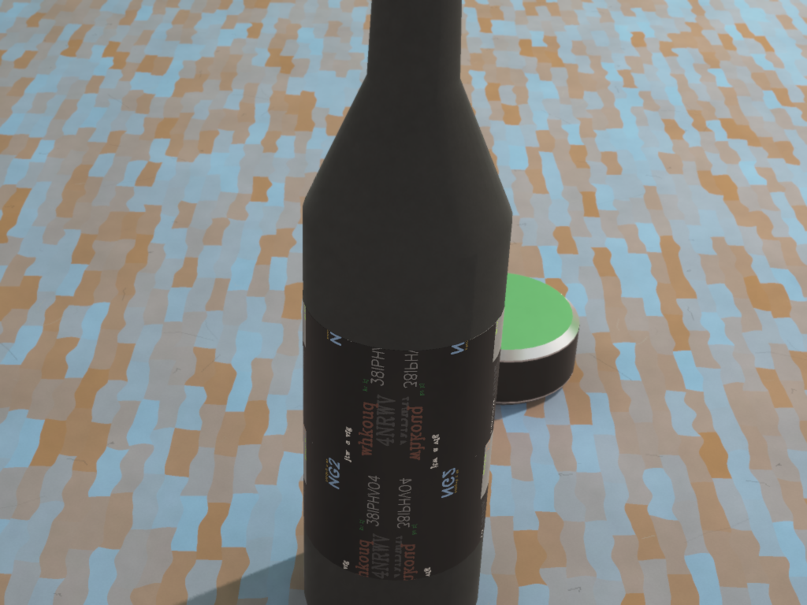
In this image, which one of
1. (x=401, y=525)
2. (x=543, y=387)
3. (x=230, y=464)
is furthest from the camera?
(x=543, y=387)

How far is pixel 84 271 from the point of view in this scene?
79.3 cm

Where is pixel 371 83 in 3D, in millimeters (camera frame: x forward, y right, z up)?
(447, -11, 74)

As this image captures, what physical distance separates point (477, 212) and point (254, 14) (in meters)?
0.765

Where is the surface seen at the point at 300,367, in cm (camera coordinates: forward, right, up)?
(71.7, -5.5, -3.5)

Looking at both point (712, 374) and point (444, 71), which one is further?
point (712, 374)

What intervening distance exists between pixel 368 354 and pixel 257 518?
6.80 inches

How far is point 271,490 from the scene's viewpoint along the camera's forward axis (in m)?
0.631

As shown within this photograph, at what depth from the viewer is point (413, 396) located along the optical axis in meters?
0.479

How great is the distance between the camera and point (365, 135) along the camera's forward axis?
448mm

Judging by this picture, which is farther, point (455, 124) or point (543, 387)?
point (543, 387)

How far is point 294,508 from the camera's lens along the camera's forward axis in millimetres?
620

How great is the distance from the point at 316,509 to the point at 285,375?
0.189 m

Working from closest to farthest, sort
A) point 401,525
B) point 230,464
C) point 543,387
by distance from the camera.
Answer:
point 401,525 < point 230,464 < point 543,387

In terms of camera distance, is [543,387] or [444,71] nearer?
[444,71]

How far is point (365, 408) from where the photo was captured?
0.484m

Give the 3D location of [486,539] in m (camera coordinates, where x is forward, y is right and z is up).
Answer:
(0.607, 0.038, -0.108)

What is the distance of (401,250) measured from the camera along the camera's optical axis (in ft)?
1.470

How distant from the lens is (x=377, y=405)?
1.581 feet

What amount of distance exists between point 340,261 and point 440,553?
0.447 feet

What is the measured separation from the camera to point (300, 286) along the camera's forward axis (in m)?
0.788

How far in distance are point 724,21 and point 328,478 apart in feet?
2.699

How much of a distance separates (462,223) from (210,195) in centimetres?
45.5
